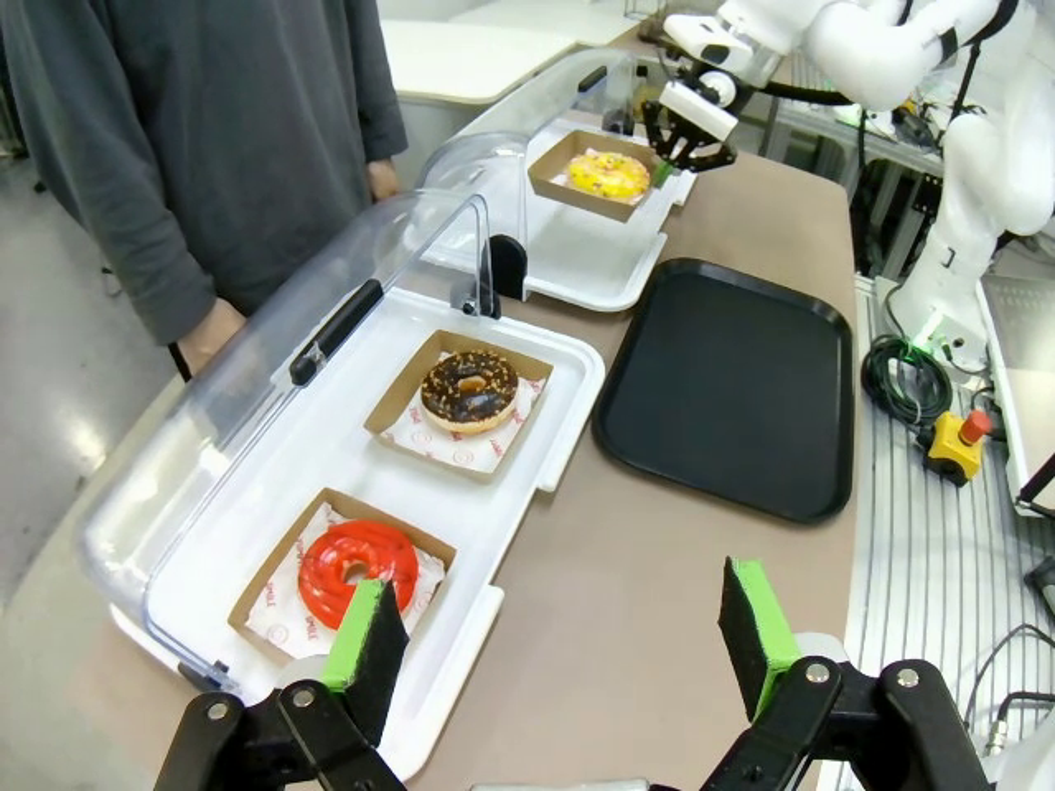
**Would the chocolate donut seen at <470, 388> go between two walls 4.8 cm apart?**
No

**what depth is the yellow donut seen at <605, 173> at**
70.0 cm

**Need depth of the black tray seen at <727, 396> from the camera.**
60.5 cm

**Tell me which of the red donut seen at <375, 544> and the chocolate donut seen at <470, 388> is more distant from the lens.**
The chocolate donut

